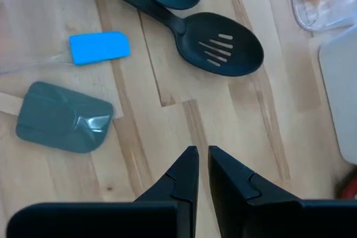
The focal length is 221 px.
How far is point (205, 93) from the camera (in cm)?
26.7
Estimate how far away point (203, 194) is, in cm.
26.2
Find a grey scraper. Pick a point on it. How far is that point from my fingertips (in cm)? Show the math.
Where the fingertips would meet: at (207, 157), depth ≈ 10.9 cm
Grey scraper: at (62, 125), depth ≈ 22.2 cm
Ahead = object depth − fingertip depth = 22.2 − 10.9 = 11.3 cm
Right of the fingertips ≈ -13.6 cm
Down from the fingertips ≈ -1.4 cm
Straight-line distance = √(ahead² + right² + down²) = √(11.3² + (-13.6)² + (-1.4)²) = 17.7 cm
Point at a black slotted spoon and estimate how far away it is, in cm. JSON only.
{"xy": [220, 46], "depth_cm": 26.3}
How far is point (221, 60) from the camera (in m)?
0.260
